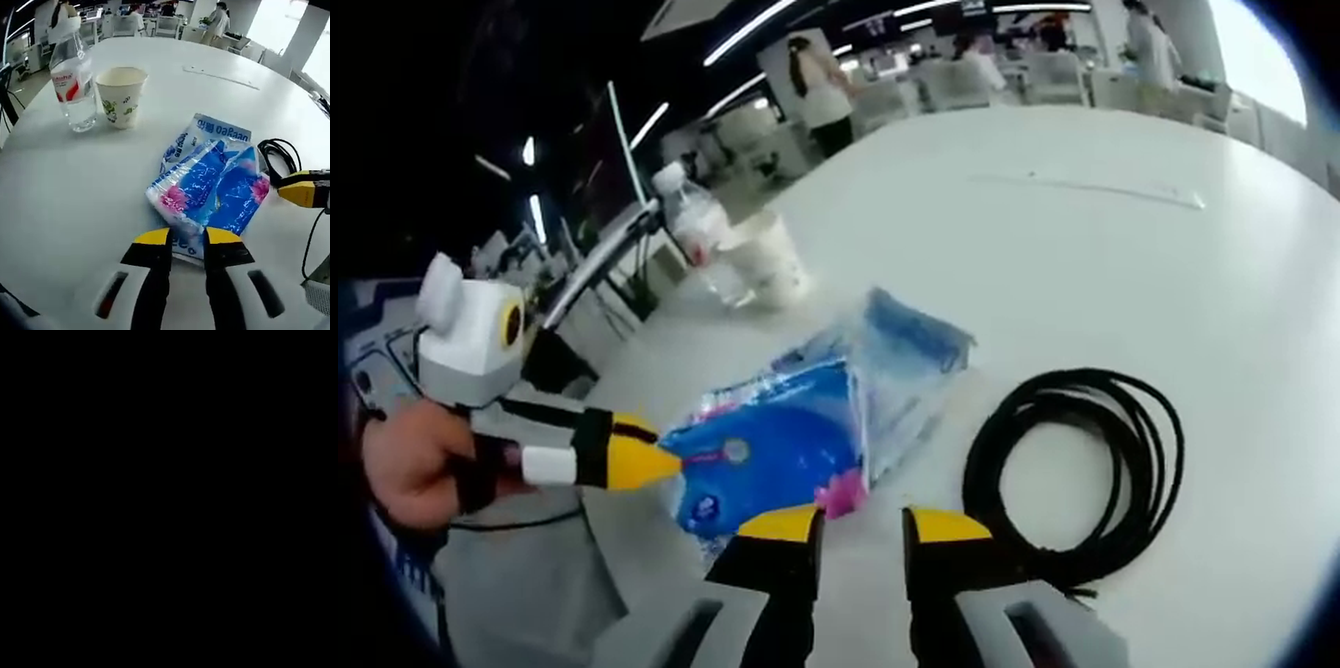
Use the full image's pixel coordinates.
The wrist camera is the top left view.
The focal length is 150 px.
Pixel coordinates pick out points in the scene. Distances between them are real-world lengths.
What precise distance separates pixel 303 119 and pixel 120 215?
0.689m

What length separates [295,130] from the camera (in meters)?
0.313

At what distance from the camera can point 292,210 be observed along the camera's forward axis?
0.576ft

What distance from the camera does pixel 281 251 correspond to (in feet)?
0.456

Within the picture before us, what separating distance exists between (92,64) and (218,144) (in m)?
0.493

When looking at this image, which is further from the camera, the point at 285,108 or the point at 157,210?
the point at 285,108

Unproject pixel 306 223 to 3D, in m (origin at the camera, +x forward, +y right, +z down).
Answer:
(0.161, 0.251, 0.111)

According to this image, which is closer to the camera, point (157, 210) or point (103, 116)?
point (157, 210)

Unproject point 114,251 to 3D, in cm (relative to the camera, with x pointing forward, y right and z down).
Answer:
(13.6, -5.9, 9.2)

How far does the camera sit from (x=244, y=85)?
0.402m

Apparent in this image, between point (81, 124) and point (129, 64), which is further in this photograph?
point (129, 64)

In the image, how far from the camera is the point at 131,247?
0.261 ft

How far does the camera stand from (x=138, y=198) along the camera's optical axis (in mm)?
172

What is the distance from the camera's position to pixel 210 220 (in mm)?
130

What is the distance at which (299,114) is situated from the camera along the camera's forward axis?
0.391 metres

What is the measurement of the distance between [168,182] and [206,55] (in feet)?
2.160

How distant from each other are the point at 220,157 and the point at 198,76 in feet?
1.069
